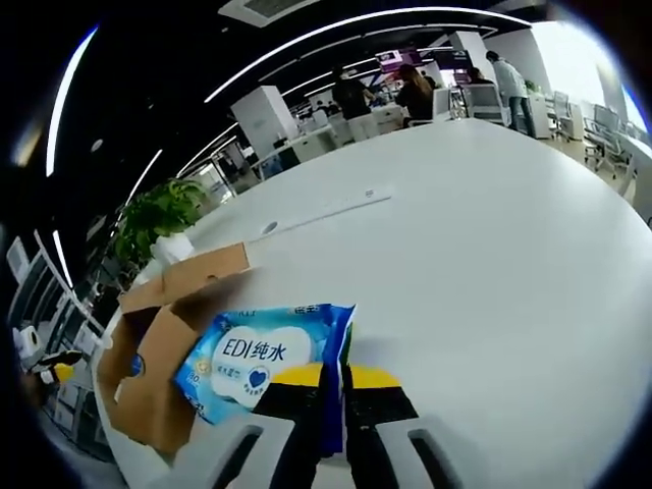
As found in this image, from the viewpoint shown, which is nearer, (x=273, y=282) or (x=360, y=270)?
(x=360, y=270)

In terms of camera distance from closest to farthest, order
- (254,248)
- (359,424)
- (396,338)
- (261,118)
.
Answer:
(359,424), (396,338), (254,248), (261,118)

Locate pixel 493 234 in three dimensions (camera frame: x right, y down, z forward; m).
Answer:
(0.174, -0.030, 0.189)

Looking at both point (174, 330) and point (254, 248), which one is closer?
point (174, 330)

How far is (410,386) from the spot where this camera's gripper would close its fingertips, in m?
0.053

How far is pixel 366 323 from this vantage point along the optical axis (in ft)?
0.614

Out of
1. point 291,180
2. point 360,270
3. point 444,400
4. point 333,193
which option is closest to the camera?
point 444,400

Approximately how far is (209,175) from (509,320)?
21.643 feet

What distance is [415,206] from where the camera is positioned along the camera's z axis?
0.292 meters

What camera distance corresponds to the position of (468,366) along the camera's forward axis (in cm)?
11.8

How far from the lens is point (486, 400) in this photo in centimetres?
9.3

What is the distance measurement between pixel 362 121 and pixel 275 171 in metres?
2.144

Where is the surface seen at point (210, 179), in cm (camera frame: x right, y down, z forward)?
(-350.3, -233.3, 504.5)

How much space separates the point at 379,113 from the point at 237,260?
2804 mm

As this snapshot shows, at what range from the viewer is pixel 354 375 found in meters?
0.090

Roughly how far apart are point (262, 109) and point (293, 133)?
1.085 m

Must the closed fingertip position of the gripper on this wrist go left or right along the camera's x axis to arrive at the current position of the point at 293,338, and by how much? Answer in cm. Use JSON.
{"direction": "left", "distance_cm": 4.0}

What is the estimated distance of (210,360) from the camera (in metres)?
0.149

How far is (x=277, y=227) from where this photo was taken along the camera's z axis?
451 millimetres

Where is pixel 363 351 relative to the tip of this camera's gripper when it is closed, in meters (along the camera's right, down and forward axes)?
(0.012, 0.018, 0.039)

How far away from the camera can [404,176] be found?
15.15 inches

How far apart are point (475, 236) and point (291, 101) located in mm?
6861

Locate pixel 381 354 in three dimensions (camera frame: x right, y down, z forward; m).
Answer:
(0.037, 0.073, 0.158)

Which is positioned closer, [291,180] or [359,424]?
[359,424]

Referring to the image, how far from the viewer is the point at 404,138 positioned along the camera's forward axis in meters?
0.632

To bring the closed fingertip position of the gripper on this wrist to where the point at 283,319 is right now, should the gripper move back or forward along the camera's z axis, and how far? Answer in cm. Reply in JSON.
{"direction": "forward", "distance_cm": 3.3}

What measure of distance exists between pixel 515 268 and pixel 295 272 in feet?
0.868
